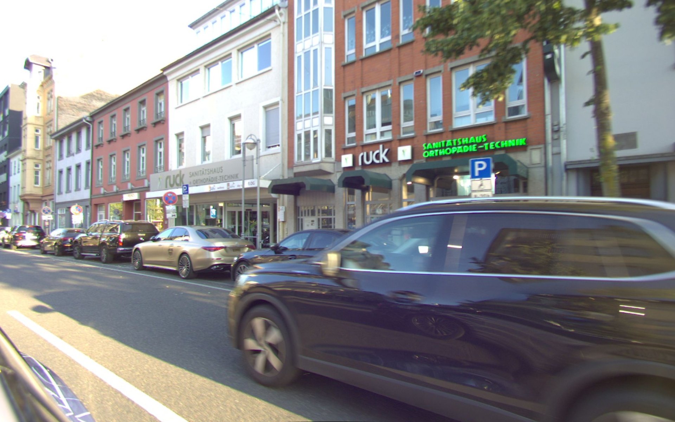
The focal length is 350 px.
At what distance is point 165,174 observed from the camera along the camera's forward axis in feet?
57.3

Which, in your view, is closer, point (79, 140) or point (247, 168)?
point (247, 168)

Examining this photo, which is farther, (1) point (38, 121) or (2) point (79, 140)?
(1) point (38, 121)

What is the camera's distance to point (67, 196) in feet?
101

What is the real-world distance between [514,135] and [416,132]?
8.76ft

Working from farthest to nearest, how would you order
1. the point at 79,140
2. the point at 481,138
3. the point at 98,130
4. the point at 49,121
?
1. the point at 49,121
2. the point at 79,140
3. the point at 98,130
4. the point at 481,138

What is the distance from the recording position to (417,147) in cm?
1039

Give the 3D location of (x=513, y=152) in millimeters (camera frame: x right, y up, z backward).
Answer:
(4516, 1379, -8720)

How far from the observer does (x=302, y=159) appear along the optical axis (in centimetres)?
1394

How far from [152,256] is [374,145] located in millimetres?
7859

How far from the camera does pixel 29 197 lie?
3487 centimetres

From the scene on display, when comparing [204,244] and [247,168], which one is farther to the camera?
[247,168]

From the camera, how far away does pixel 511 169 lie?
894cm

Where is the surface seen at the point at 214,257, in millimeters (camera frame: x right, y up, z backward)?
(-3125, -1233, -9324)

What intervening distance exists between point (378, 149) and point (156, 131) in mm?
15471

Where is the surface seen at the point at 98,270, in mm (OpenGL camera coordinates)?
(-7987, -2017, -11980)

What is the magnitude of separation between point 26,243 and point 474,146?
28110 mm

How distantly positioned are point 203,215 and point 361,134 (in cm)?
986

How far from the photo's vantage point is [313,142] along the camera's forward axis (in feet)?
47.6

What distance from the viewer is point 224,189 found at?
14.2 m

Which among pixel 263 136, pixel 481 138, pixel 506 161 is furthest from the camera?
pixel 263 136

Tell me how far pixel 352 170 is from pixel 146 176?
15.4 m

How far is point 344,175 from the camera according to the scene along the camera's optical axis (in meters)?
10.4
